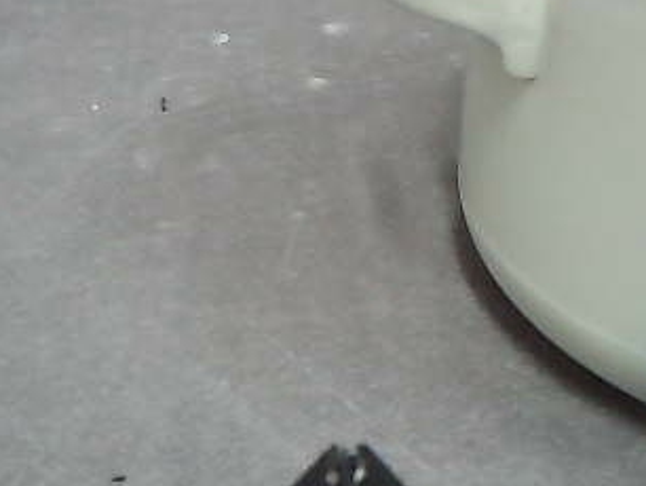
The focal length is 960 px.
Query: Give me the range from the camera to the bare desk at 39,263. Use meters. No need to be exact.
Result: The depth is 0.37 m.
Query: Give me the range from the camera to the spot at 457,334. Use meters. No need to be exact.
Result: The depth is 0.32 m.
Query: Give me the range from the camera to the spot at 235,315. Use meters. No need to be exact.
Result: The depth is 0.33 m.
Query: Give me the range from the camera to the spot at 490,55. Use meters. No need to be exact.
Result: The depth is 0.26 m.
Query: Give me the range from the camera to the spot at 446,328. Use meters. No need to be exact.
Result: The depth is 0.32 m.
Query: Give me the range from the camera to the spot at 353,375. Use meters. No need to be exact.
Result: The depth is 0.30 m.
